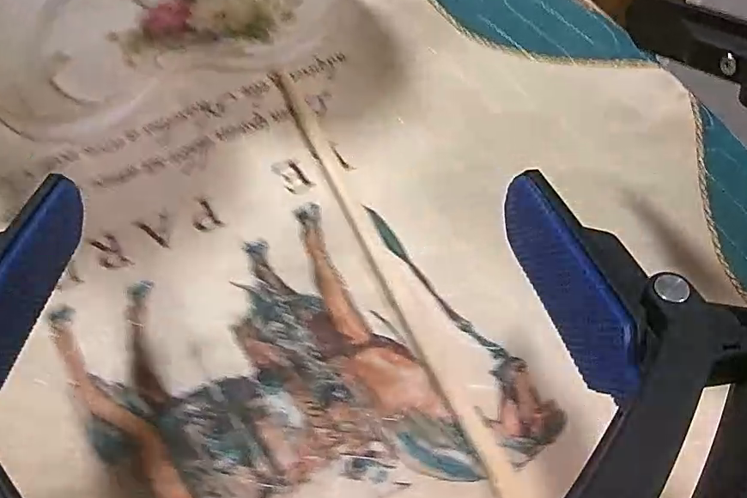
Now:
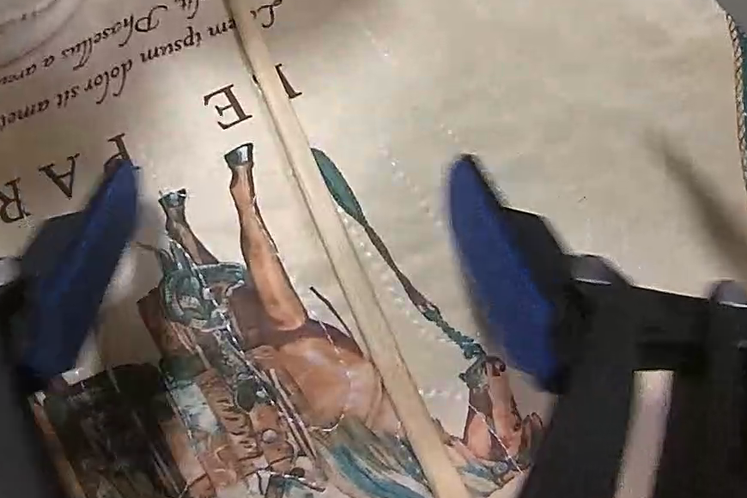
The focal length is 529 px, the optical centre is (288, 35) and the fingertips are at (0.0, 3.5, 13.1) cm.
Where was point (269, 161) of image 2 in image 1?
[331, 217]
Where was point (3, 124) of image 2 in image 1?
[96, 187]
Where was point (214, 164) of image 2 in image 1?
[286, 220]
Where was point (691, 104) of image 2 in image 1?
[660, 167]
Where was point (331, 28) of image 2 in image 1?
[373, 116]
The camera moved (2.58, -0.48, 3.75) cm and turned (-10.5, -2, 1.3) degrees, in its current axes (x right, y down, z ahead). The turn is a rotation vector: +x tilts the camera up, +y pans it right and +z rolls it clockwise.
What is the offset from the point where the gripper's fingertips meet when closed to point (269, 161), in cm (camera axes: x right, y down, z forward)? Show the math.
Match in image 1: (331, 217)
Lens distortion: small
Corrected for the turn = (331, 217) rotated by (10.5, 2, -1.3) degrees = (350, 113)
Shift in x = 350 − 269 = 81 px
Pixels from centre = 350 − 288 = 62 px
Depth = (focal length × move right − pixels from centre × move ahead) ÷ shift = (529 × 2.58 − 62 × 3.75) ÷ 81 = (1364.82 − 232.5) ÷ 81 = 1132.32 ÷ 81 = 14.0 cm
Right of the camera = (x − centre x) × depth ÷ focal length = (269 − 288) × 14.0 ÷ 529 = -0.5 cm
Down from the camera = (y − centre y) × depth ÷ focal length = (161 − 35) × 14.0 ÷ 529 = 3.3 cm
Offset = (right, down, depth) − fingertips = (-0.5, 3.3, 14.0) − (0.0, 3.5, 13.1) = (-0.5, -0.2, 0.9) cm
If I closed now, would that point be between the fingertips? maybe
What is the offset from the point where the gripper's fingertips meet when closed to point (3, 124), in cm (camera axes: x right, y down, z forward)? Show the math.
Match in image 1: (96, 187)
Lens distortion: too large to triangulate
Depth by eye ≈ 14.0 cm
Right of the camera ≈ -8.5 cm
Down from the camera ≈ 2.7 cm
Offset = (right, down, depth) − fingertips = (-8.5, 2.7, 14.0) − (0.0, 3.5, 13.1) = (-8.5, -0.8, 0.9) cm
If I closed now, would that point be between the fingertips? no
